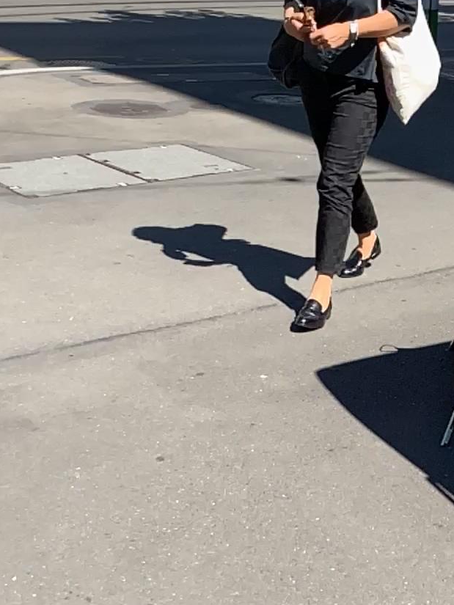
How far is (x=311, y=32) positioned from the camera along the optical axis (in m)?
4.20

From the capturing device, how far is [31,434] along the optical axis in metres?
3.23

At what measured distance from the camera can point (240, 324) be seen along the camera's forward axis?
163 inches

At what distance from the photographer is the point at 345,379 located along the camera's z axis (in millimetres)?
3647

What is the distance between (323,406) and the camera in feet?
11.2

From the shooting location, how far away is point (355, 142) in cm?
415

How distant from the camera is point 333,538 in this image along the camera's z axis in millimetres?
2706

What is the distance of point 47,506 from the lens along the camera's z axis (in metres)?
2.85

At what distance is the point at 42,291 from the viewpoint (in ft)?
14.5
